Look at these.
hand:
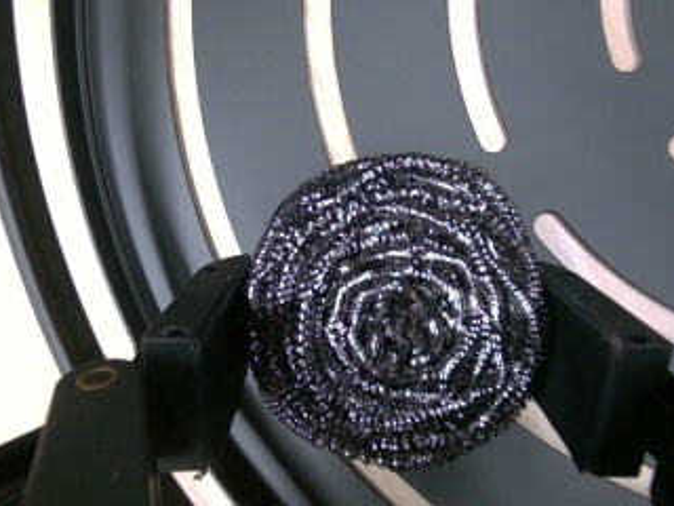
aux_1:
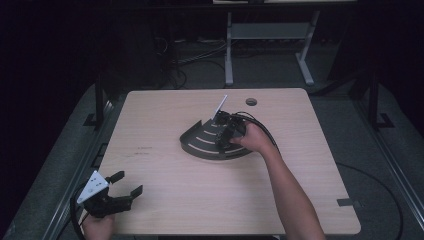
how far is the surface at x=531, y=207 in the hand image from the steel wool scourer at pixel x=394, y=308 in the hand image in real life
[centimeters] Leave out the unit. 7.5
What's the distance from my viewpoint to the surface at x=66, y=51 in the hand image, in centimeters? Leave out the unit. 13.5
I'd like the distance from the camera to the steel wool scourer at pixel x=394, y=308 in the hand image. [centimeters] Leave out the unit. 6.8
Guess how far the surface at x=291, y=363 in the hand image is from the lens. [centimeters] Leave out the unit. 7.2
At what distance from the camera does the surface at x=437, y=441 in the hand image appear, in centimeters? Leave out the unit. 7.0
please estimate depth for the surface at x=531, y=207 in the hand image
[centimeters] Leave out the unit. 12.5
